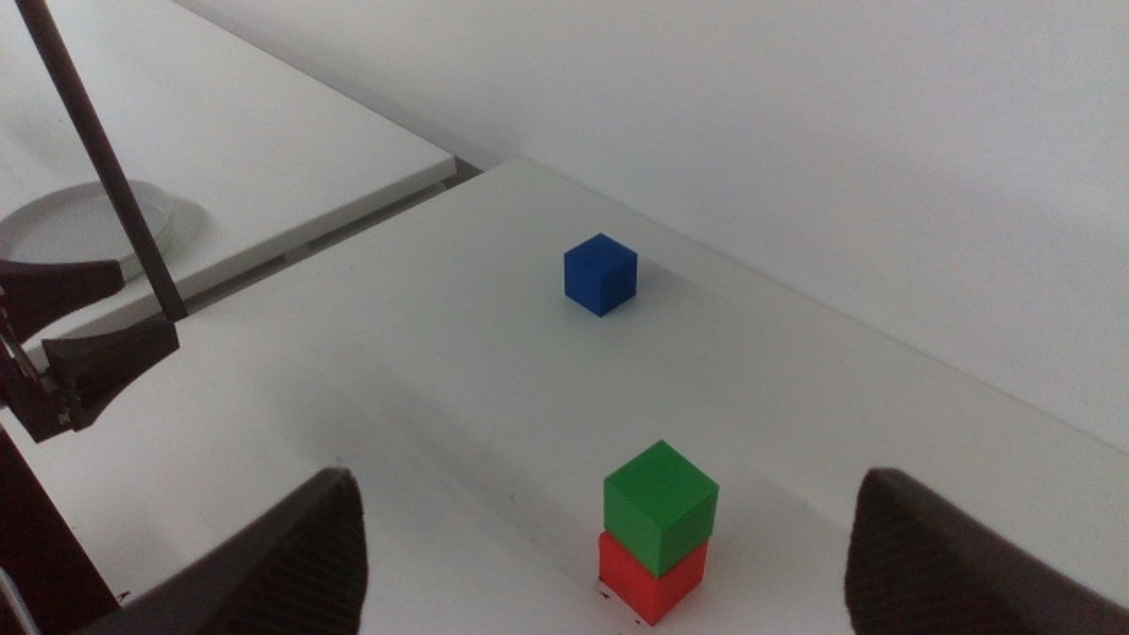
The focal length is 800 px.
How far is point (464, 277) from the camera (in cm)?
82.0
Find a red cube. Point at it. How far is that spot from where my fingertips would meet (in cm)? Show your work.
Where the fingertips would meet: at (602, 536), depth ≈ 11.9 cm
Red cube: at (653, 593), depth ≈ 50.0 cm
Forward = object depth - fingertip depth = 50.0 - 11.9 = 38.1 cm
Right of the fingertips ≈ 5.6 cm
Down from the fingertips ≈ 13.8 cm
Total distance = √(forward² + right² + down²) = √(38.1² + 5.6² + 13.8²) = 40.9 cm
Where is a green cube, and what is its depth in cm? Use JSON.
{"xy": [660, 494], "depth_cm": 46.9}
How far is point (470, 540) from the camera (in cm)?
58.0
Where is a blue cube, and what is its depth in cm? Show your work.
Location: (602, 263)
Opposite edges: (600, 235), (600, 314)
Apparent size = 314 - 235 = 79 px
True size ≈ 7.7 cm
Depth = focal length · true size / apparent size = 800 · 7.7 / 79 = 78.0 cm
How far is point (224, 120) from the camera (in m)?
1.08
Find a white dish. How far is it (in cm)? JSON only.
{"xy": [64, 228], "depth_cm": 86.3}
